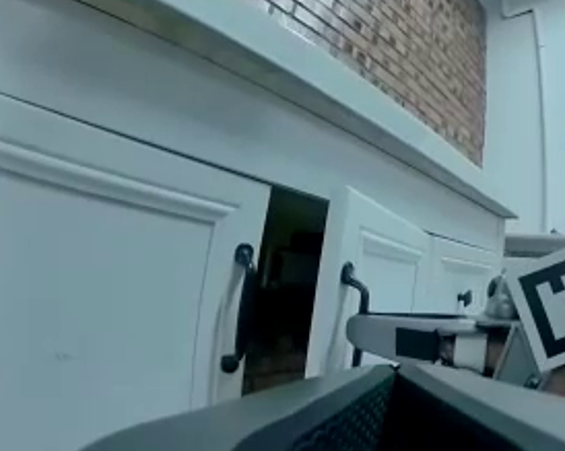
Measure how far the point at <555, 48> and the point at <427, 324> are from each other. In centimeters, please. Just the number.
197.7

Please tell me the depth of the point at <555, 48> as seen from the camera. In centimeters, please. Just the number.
112.5

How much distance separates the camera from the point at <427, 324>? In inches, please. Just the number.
7.5

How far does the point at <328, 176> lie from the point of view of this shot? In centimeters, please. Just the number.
36.3

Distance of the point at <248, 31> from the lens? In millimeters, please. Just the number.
257

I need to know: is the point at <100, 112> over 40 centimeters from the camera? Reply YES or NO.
NO.

